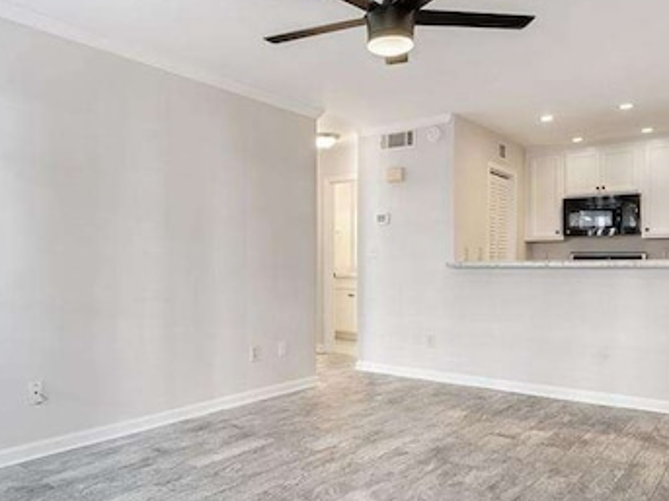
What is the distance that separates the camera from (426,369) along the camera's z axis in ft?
17.5

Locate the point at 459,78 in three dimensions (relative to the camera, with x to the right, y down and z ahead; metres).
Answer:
(0.89, -1.25, 4.25)

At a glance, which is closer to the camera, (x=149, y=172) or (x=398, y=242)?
(x=149, y=172)

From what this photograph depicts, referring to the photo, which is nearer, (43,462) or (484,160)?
(43,462)

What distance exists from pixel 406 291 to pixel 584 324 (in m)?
1.56

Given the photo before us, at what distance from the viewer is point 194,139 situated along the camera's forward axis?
393 cm

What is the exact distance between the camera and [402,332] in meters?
5.51

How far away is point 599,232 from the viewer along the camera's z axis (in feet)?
20.7

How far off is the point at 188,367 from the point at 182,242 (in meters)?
0.86

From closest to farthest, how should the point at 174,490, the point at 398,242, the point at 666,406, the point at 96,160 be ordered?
1. the point at 174,490
2. the point at 96,160
3. the point at 666,406
4. the point at 398,242

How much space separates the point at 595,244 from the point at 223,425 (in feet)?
15.7

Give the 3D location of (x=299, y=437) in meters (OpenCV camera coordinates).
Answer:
(-0.22, 1.15, 3.47)

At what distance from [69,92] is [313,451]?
8.12 ft

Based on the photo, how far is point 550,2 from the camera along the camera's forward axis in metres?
3.03

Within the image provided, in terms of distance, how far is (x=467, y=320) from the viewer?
5158 millimetres

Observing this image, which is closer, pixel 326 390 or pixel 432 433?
pixel 432 433

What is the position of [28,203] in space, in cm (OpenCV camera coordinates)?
(-166, -25, 299)

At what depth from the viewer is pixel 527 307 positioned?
16.2 feet

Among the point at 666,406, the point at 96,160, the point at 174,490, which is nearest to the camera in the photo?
the point at 174,490

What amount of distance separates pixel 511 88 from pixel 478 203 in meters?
1.44

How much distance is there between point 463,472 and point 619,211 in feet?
14.1

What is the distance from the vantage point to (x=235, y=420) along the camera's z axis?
12.5ft

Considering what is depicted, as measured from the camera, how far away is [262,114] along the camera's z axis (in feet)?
14.7
